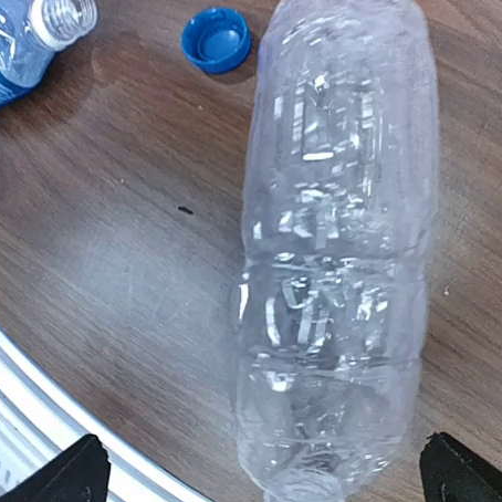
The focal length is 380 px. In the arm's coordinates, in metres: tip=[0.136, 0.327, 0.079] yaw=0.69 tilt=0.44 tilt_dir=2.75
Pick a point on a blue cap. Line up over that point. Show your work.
Blue cap: pixel (216, 39)
Spot straight below the gripper: (298, 383)
Error right in the picture ~ -0.034 m
Error up in the picture ~ 0.158 m
Picture right, in the arm's axes = (cos(yaw), sin(yaw)) = (cos(0.69), sin(0.69)) = (0.771, 0.637)
Picture up, in the arm's axes = (-sin(yaw), cos(yaw)) = (-0.637, 0.771)
Move = error right * picture right + error up * picture up = -0.034 * (0.771, 0.637) + 0.158 * (-0.637, 0.771) = (-0.127, 0.100) m
Goal = tip + move = (0.136, 0.327) + (-0.127, 0.100) = (0.009, 0.427) m
Length of the move = sqrt((-0.127)**2 + 0.100**2) = 0.162 m
Already lined up (within 0.02 m)? 0.162 >= 0.02, so no
